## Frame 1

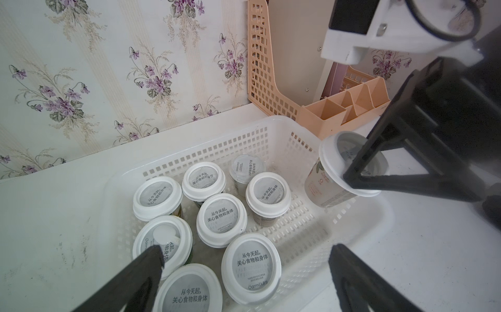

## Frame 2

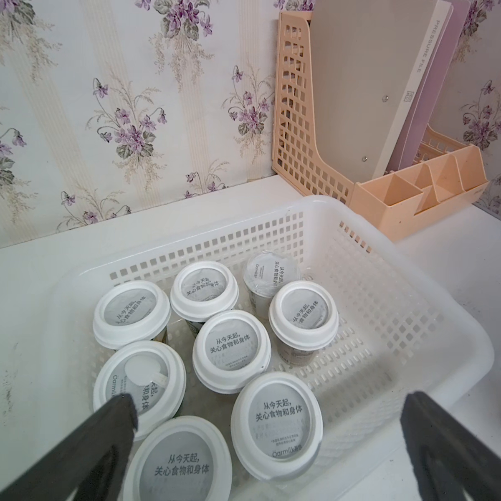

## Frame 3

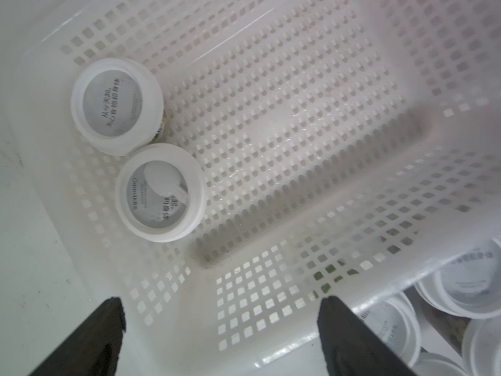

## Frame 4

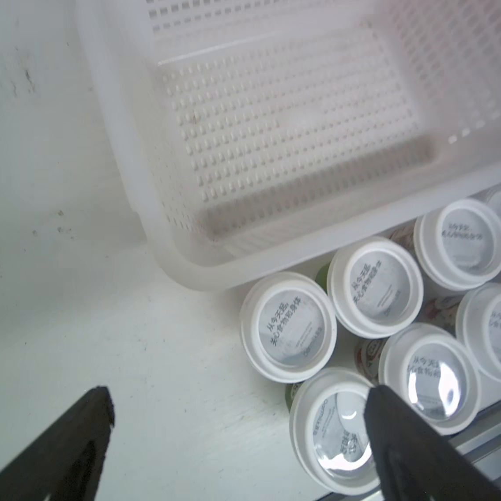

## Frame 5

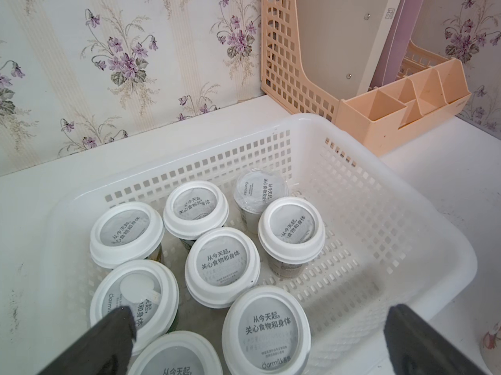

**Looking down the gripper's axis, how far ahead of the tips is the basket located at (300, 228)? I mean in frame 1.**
162 mm

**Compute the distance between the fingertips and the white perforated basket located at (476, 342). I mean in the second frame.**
250 mm

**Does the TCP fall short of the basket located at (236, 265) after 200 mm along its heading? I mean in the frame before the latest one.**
no

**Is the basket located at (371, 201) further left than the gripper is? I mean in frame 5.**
no

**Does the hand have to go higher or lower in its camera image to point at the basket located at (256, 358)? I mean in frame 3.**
down

